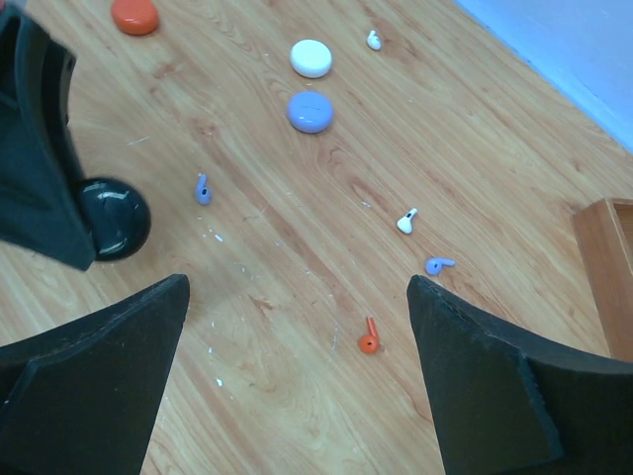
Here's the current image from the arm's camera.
<question>For this photo, is the point at (109, 239) or the point at (122, 384) closer to the camera?</question>
<answer>the point at (122, 384)</answer>
<question>What's the length of the vector from the point at (225, 371) to the point at (109, 239) in mm?</question>
<answer>~152 millimeters</answer>
<question>Please compute the straight-line distance between the point at (354, 31) and the point at (199, 116). (in mm)</question>
<answer>Around 246 millimeters.</answer>
<question>How far away from the viewer does the point at (619, 181) sit in mm?</question>
<answer>481 millimeters from the camera.</answer>
<question>nearer the camera? the point at (354, 31) or the point at (199, 116)</question>
<answer>The point at (199, 116), by the look of it.</answer>
<question>Which one is farther, camera-wise: the point at (473, 46) or the point at (225, 371)?</question>
<answer>The point at (473, 46).</answer>
<question>distance from the point at (473, 46) to the point at (619, 181) in mm?</question>
<answer>262 millimeters or so.</answer>
